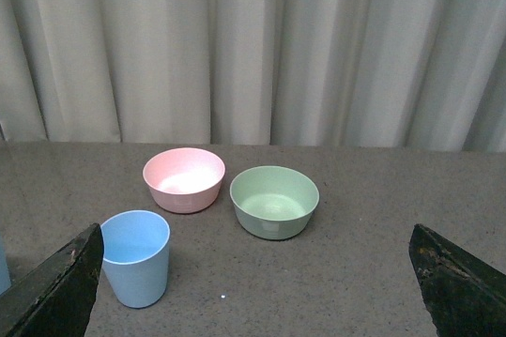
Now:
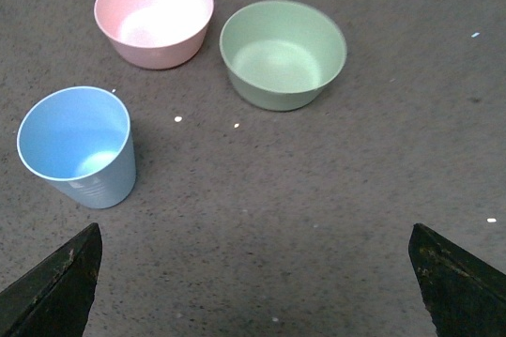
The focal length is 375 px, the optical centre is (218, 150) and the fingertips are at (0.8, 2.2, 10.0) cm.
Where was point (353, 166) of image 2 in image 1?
[336, 278]
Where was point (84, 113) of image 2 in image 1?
[134, 231]
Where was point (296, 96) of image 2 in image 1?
[286, 225]
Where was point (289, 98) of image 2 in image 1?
[282, 227]
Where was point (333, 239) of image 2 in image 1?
[324, 332]
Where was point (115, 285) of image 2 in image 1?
out of view
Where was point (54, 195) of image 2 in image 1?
[102, 299]
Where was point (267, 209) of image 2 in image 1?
[269, 310]
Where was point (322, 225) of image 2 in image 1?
[314, 321]
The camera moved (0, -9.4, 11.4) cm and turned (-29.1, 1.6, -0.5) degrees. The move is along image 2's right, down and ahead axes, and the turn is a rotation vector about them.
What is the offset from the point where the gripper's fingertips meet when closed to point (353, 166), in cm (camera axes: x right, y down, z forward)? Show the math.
Match in image 1: (336, 278)
Lens distortion: small
With the camera's turn undone = (336, 278) rotated by (29.1, -1.6, 0.5) degrees = (320, 83)
Parallax in y = 83 − 166 = -83 px
Pixels from centre = 83 − 150 = -67 px
Depth = (focal length × move down − pixels from centre × move ahead) / parallax = (375 × (-9.4) − (-67) × 11.4) / (-83) = (-3525 − (-763.8)) / (-83) = -2761.2 / (-83) = 33.3 cm
Right of the camera = (x − centre x) × depth / focal length = (353 − 218) × 33.3 / 375 = 12.0 cm
Down from the camera = (y − centre y) × depth / focal length = (166 − 150) × 33.3 / 375 = 1.4 cm
Offset = (right, down, depth) − fingertips = (12.0, 1.4, 33.3) − (0.8, 2.2, 10.0) = (11.2, -0.8, 23.3) cm
If I closed now, would that point be between the fingertips? no
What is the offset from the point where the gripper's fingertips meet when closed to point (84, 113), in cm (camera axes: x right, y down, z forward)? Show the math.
Match in image 1: (134, 231)
Lens distortion: small
With the camera's turn undone = (134, 231) rotated by (29.1, -1.6, 0.5) degrees = (121, 35)
Parallax in y = 35 − 113 = -78 px
Pixels from centre = 35 − 150 = -115 px
Depth = (focal length × move down − pixels from centre × move ahead) / parallax = (375 × (-9.4) − (-115) × 11.4) / (-78) = (-3525 − (-1311)) / (-78) = -2214 / (-78) = 28.4 cm
Right of the camera = (x − centre x) × depth / focal length = (84 − 218) × 28.4 / 375 = -10.1 cm
Down from the camera = (y − centre y) × depth / focal length = (113 − 150) × 28.4 / 375 = -2.8 cm
Offset = (right, down, depth) − fingertips = (-10.1, -2.8, 28.4) − (0.8, 2.2, 10.0) = (-10.9, -5.0, 18.4) cm
If I closed now, would that point be between the fingertips? no
